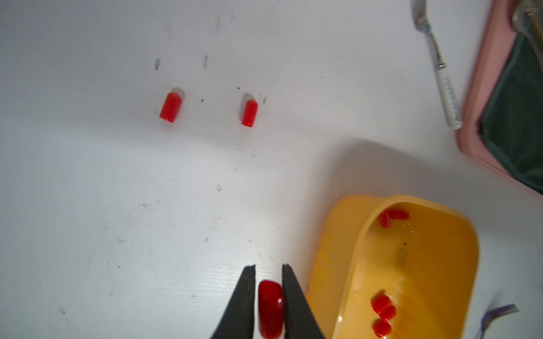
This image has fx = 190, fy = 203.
Lining the jaws up with the tiny red cylindrical plastic sleeve seen at column 251, row 106 requires a translation of 0.02 metres left and 0.05 metres up.
The tiny red cylindrical plastic sleeve seen at column 251, row 106 has a depth from the camera of 0.18 metres.
